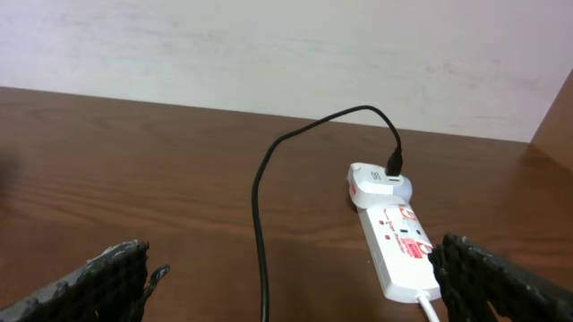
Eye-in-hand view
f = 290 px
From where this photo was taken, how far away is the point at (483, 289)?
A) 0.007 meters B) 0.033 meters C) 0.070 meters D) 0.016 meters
C
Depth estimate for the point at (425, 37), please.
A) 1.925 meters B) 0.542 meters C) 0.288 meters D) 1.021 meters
B
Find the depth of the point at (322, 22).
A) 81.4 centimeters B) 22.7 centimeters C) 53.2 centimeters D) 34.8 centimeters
C
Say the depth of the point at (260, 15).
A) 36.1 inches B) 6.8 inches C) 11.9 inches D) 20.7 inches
D
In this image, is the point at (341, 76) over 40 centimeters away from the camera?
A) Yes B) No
A
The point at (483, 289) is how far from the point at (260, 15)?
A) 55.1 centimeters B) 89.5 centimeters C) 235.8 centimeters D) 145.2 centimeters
A
